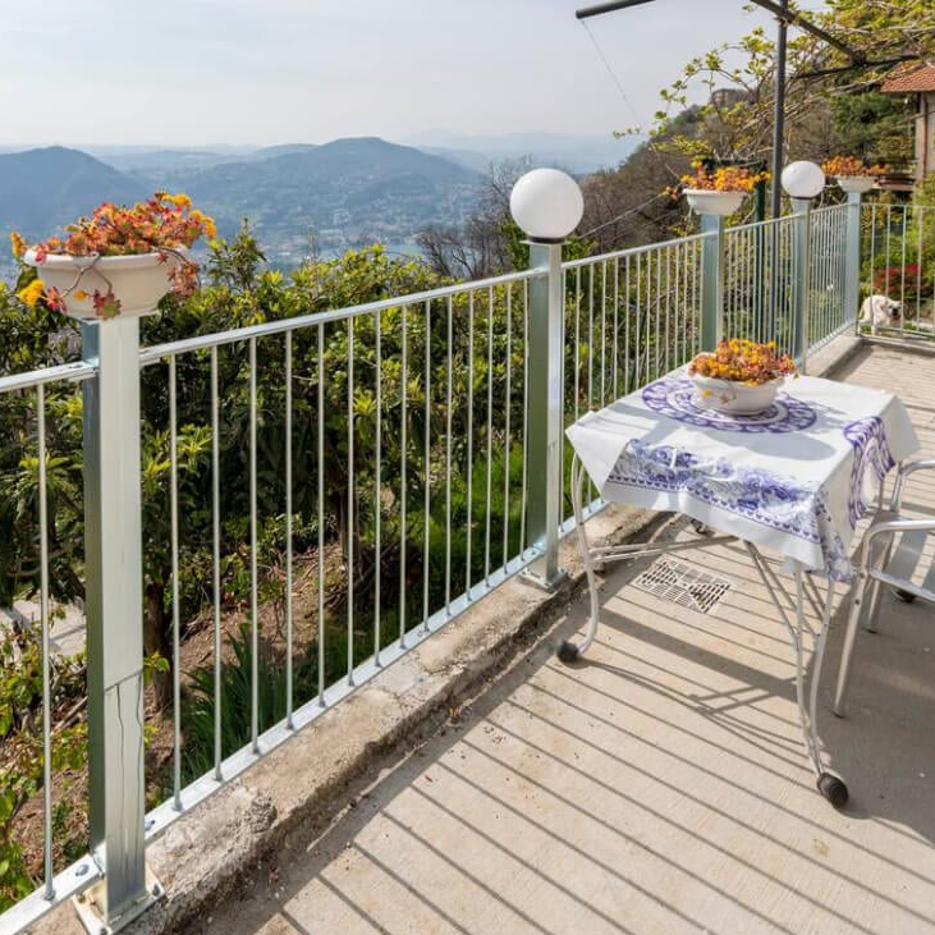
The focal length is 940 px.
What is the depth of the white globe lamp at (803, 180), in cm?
567.2
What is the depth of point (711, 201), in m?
4.141
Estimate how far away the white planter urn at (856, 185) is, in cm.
672.7
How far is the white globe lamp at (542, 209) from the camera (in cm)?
285.5
